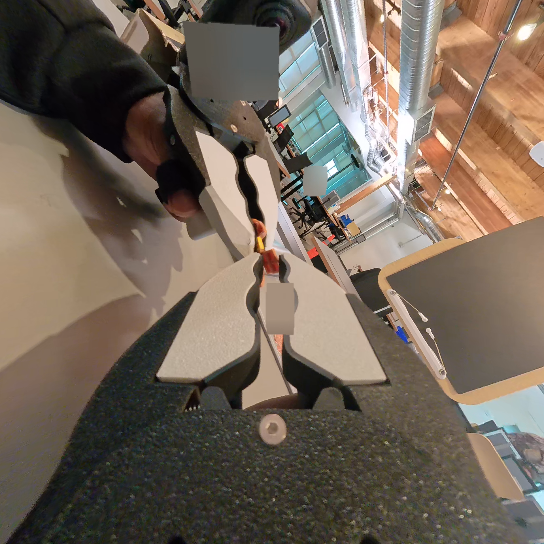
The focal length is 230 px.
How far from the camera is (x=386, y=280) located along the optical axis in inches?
23.26

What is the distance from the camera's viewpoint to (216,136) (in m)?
0.16

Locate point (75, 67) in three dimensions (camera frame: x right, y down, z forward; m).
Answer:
(-0.150, -0.156, 0.174)

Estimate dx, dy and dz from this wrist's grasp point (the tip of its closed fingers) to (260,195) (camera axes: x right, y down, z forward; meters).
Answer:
(-0.008, -0.047, 0.026)

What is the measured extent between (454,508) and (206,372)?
0.190ft

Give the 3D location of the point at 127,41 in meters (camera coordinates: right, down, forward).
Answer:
(-0.197, -0.315, 0.312)

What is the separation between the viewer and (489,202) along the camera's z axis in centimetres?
446.6

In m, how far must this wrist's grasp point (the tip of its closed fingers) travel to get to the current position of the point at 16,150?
0.19

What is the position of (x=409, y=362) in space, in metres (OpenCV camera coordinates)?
(0.041, 0.027, 0.069)

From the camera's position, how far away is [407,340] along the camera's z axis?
11.714 feet

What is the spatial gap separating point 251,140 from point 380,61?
262.82 inches

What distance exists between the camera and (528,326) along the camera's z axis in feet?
1.58

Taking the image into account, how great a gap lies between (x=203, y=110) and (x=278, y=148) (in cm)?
518.1

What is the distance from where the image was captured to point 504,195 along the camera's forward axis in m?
3.50

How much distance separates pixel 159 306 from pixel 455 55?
458.2 cm

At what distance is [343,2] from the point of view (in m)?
4.07

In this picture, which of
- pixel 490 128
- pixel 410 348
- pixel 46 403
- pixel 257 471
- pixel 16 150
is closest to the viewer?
pixel 257 471

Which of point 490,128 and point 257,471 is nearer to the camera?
point 257,471

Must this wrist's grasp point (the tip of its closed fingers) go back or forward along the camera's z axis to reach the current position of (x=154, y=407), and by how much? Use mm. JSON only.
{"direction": "back", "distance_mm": 87}

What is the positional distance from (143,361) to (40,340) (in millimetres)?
99

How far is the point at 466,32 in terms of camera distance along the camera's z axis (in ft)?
9.46

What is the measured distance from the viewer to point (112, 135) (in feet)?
0.65

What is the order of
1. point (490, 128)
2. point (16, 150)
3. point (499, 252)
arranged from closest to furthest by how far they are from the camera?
point (16, 150)
point (499, 252)
point (490, 128)

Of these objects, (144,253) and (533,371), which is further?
(533,371)

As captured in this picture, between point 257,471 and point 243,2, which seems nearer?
point 257,471

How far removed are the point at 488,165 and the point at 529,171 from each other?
481 millimetres

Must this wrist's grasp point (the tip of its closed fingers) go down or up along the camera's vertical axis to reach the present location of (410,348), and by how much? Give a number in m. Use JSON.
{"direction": "down", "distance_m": 0.034}
